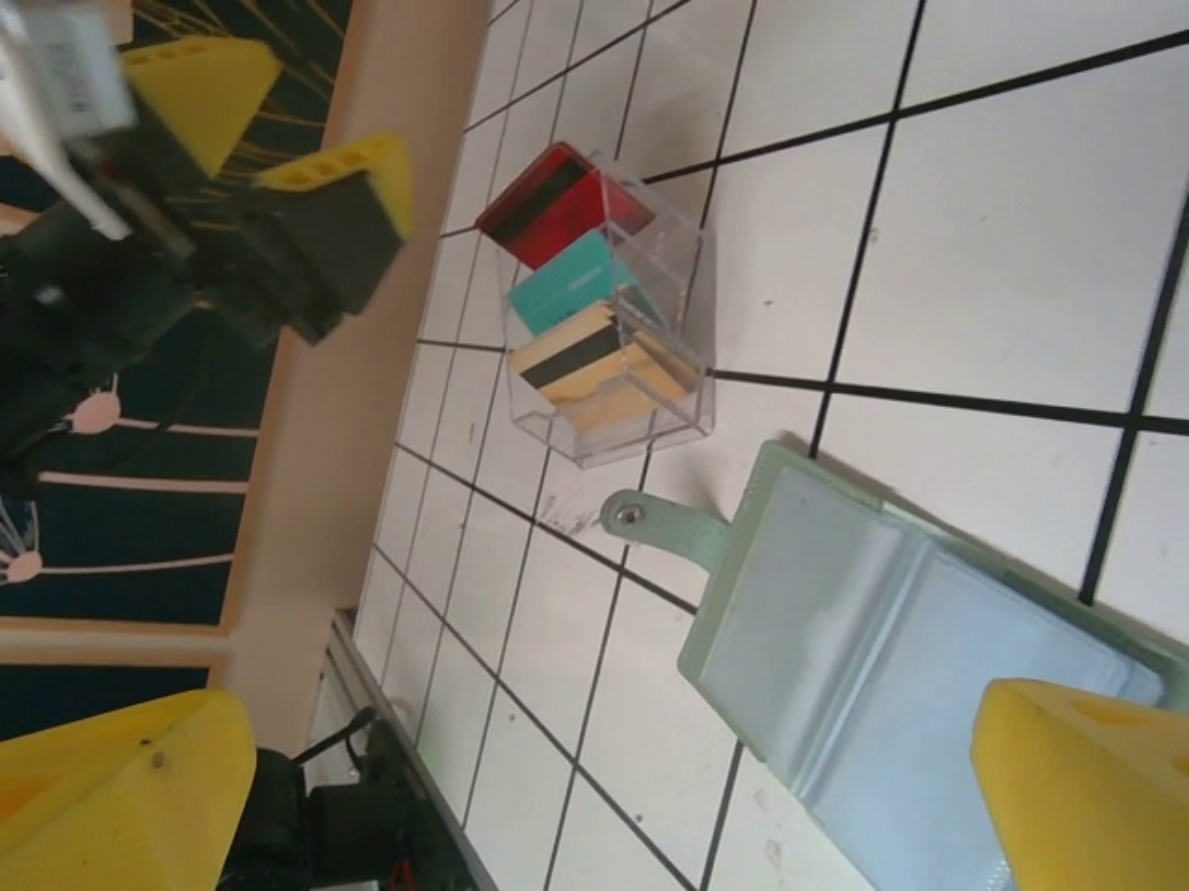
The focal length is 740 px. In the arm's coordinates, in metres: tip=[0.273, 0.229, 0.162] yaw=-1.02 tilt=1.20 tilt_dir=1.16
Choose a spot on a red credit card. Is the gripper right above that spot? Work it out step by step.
Red credit card: pixel (550, 205)
Going straight down, the gripper lands at: (1144, 734)
Gap right in the picture ≈ -0.144 m
Gap up in the picture ≈ 0.227 m
Picture right, in the arm's axes = (cos(yaw), sin(yaw)) = (cos(-1.02), sin(-1.02)) = (0.523, -0.852)
Picture up, in the arm's axes = (-sin(yaw), cos(yaw)) = (0.852, 0.523)
Move = gap right × picture right + gap up × picture up = -0.144 × (0.523, -0.852) + 0.227 × (0.852, 0.523) = (0.118, 0.241) m
Target = tip + move = (0.273, 0.229) + (0.118, 0.241) = (0.391, 0.470) m
Distance to move = √(0.118² + 0.241²) = 0.268 m
Lined up (within 0.02 m)? 0.268 ≥ 0.02, so no
